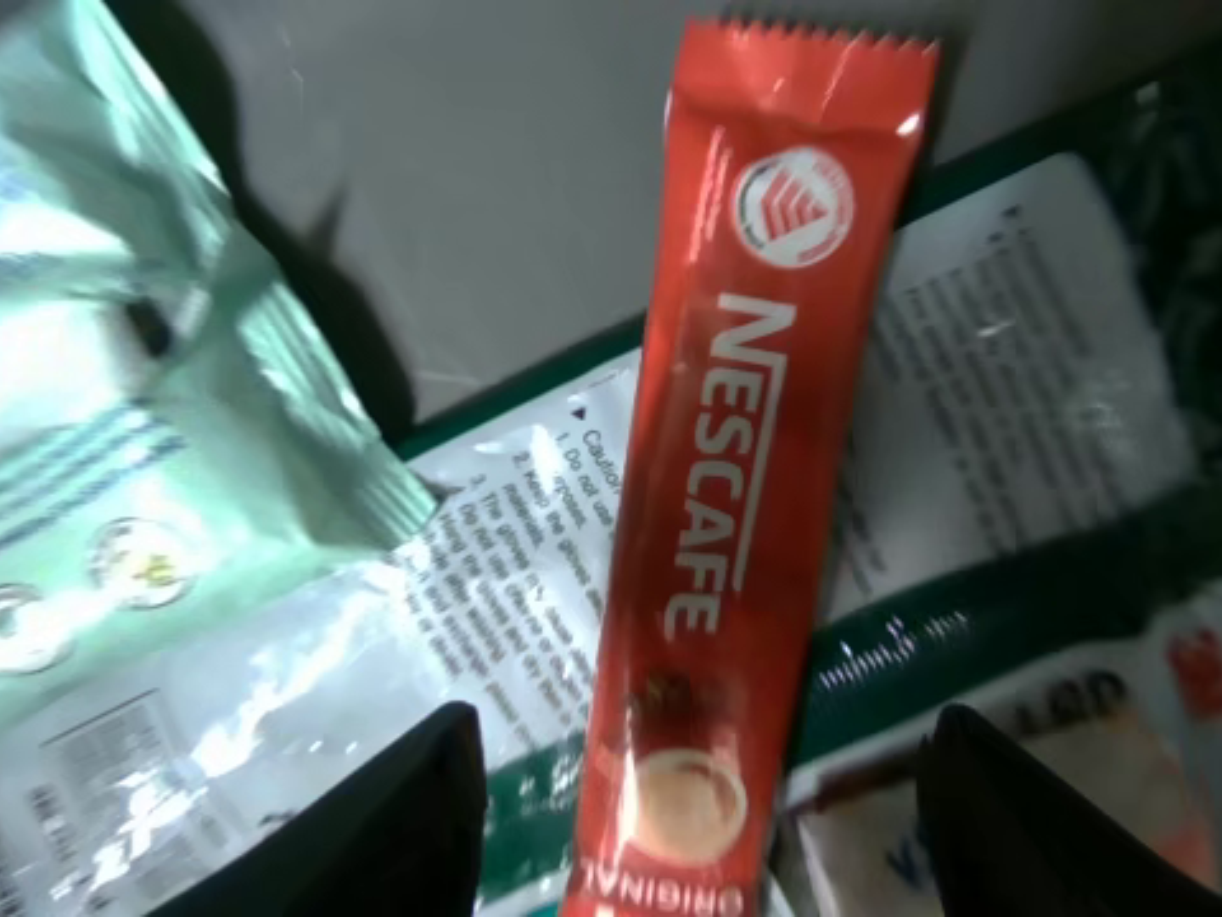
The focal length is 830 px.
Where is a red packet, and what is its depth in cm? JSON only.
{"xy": [795, 118], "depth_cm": 10.6}
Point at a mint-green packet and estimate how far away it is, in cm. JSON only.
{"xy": [176, 480], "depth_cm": 10.7}
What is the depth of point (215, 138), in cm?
11.8
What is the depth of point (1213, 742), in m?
0.132
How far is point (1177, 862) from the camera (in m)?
0.135
